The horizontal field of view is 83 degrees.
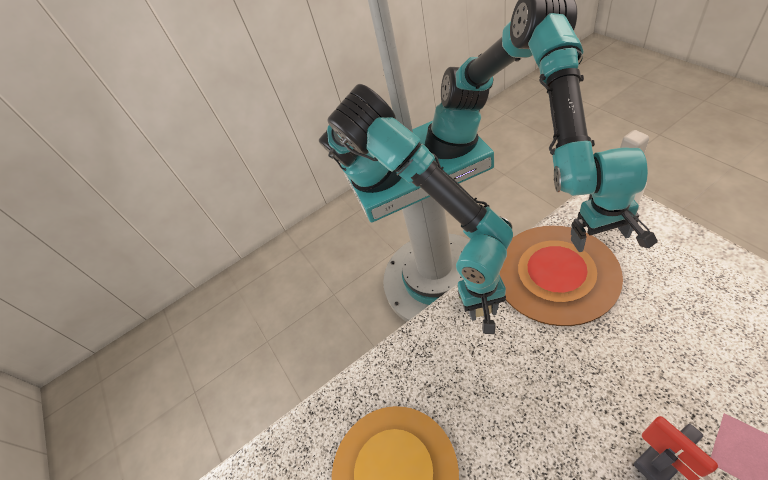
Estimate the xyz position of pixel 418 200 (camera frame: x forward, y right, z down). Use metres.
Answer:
(1.479, 0.118, -0.135)

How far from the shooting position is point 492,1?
2.50 metres

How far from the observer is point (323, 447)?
1.08m

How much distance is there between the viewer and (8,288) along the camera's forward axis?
74.05 inches

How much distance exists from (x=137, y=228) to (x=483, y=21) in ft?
7.25

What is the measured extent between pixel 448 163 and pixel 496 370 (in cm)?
69.6

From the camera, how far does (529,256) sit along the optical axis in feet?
4.18

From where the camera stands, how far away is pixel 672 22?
2731mm

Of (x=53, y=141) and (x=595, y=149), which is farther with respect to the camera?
(x=595, y=149)

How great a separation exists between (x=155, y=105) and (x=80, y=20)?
14.68 inches

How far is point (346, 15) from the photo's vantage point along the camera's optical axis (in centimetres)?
204.8

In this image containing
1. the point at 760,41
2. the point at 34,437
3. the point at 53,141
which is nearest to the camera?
the point at 53,141

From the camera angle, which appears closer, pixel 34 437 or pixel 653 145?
pixel 34 437

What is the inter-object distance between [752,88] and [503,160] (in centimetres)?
150.0

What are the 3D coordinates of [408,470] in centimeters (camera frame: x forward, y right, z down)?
(99.0, 5.6, 52.9)

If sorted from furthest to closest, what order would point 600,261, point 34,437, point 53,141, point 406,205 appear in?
point 34,437 > point 53,141 > point 406,205 > point 600,261

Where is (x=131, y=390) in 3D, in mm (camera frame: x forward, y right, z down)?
(2133, -1248, 744)

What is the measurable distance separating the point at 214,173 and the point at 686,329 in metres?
1.98

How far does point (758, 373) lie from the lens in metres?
0.98

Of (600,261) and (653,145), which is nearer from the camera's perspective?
(600,261)

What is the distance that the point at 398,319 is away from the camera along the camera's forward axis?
2070mm

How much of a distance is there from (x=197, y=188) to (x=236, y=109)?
43.7 centimetres

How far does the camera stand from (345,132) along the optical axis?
848mm
